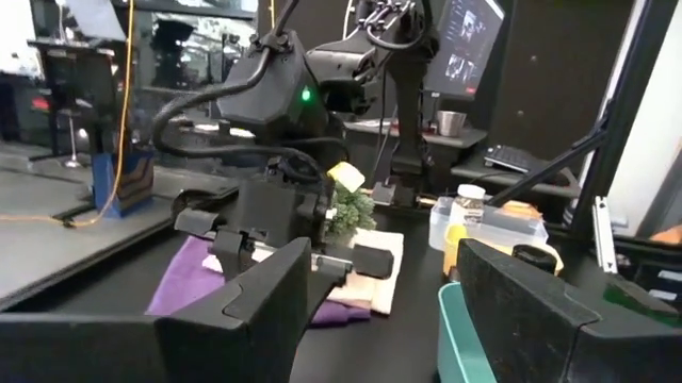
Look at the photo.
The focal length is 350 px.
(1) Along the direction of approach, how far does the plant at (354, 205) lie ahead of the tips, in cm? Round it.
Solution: approximately 34 centimeters
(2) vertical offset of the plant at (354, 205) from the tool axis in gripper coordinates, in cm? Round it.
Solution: down: 12 centimeters
